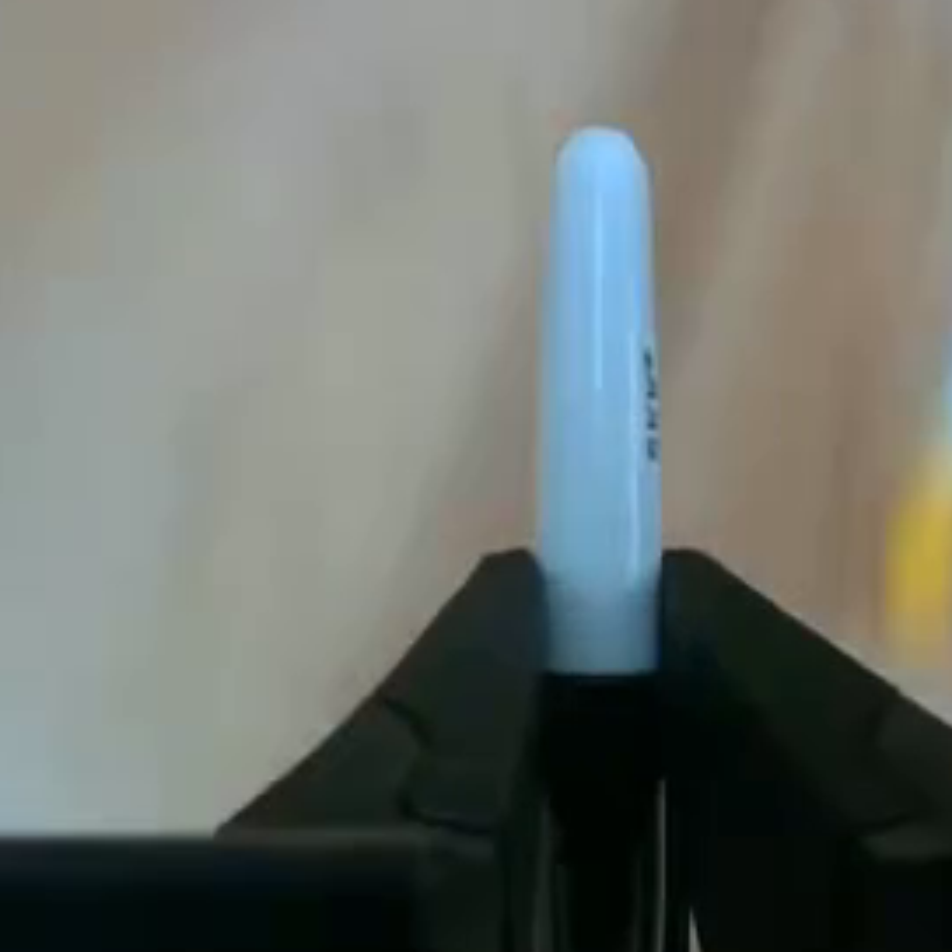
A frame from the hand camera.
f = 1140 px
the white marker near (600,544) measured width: 0.011 metres
